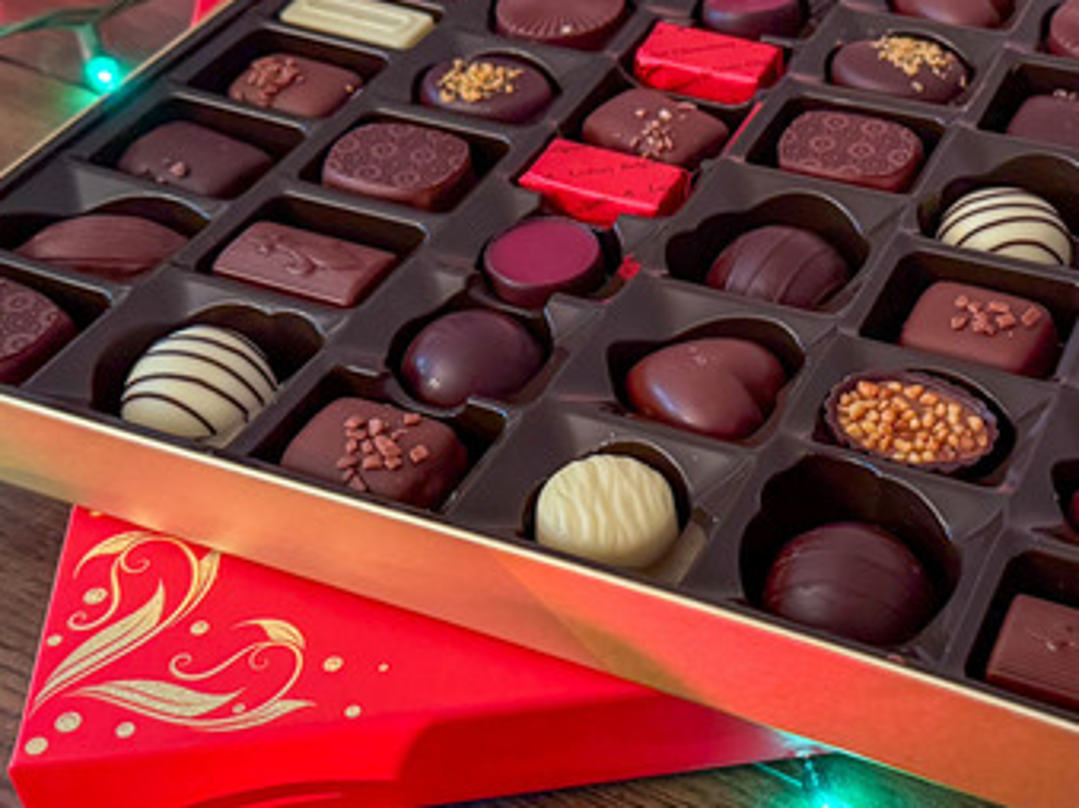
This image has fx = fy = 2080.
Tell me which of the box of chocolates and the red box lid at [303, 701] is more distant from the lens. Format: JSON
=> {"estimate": "box of chocolates"}
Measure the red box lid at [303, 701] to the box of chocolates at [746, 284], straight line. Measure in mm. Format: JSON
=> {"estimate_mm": 124}
